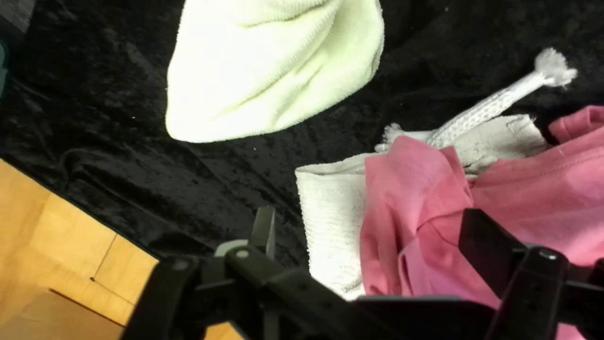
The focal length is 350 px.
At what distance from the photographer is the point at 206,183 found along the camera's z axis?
12.11 inches

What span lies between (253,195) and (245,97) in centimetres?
8.9

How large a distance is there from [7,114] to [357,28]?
0.32 meters

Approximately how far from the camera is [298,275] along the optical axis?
9.7 cm

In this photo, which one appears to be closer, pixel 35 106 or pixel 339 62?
pixel 339 62

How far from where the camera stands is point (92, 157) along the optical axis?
31.7cm

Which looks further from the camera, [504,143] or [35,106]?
[35,106]

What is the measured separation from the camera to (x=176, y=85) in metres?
0.26

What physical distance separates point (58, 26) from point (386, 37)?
0.26 m

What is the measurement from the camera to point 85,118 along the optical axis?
1.005ft

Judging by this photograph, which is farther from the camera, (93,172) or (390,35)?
(93,172)

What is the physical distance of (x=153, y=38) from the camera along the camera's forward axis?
0.27m

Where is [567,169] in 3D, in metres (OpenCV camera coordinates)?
(0.149, -0.001, 0.195)

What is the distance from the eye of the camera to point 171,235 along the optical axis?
12.80 inches

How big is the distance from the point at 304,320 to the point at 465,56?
23.1 centimetres

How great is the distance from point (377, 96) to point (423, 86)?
3.4 centimetres

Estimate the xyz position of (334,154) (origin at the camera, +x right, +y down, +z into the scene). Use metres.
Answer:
(0.025, -0.015, 0.282)

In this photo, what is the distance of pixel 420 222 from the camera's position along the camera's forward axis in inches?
8.25

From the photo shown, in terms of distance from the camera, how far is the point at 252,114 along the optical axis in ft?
0.86

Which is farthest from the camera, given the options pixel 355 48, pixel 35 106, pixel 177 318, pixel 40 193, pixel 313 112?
pixel 40 193

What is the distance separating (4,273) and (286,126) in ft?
1.24

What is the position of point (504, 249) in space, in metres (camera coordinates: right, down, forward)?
(0.073, 0.028, 0.127)

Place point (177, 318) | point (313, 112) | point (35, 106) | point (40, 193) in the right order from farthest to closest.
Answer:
point (40, 193) > point (35, 106) > point (313, 112) > point (177, 318)
